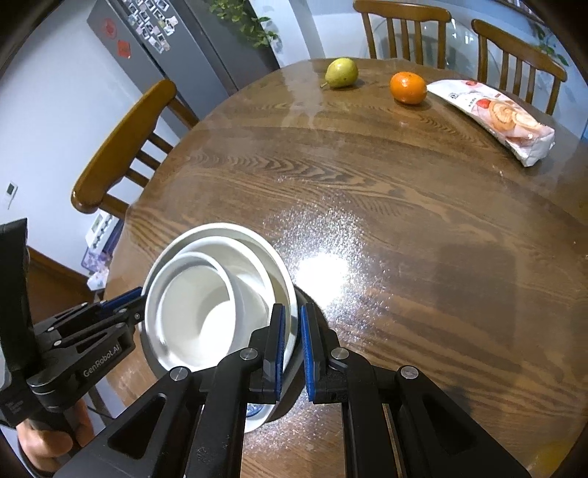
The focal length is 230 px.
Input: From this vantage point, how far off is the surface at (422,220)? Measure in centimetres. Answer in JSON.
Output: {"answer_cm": 19.6}
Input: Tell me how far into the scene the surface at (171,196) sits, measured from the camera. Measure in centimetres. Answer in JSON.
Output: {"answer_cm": 33.9}
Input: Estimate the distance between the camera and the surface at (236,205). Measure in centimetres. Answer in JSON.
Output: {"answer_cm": 27.6}
